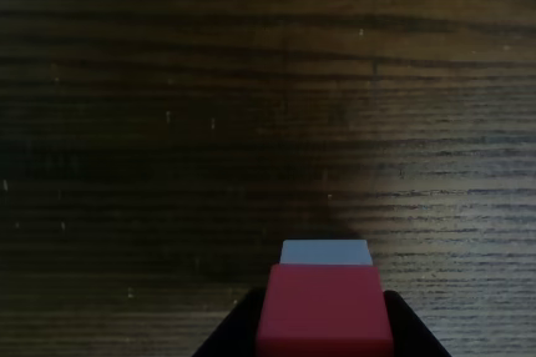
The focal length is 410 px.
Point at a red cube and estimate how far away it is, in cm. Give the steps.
Pixel: (323, 338)
Endpoints: (258, 327), (389, 327)
Size in pixels = 389 − 258 = 131 px
Actual size ≈ 2.5 cm
Distance = focal length × actual size ÷ size in pixels = 410 × 2.5 ÷ 131 = 7.8 cm
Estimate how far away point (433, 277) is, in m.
0.129
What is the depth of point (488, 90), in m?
0.118
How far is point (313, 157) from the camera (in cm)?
12.1
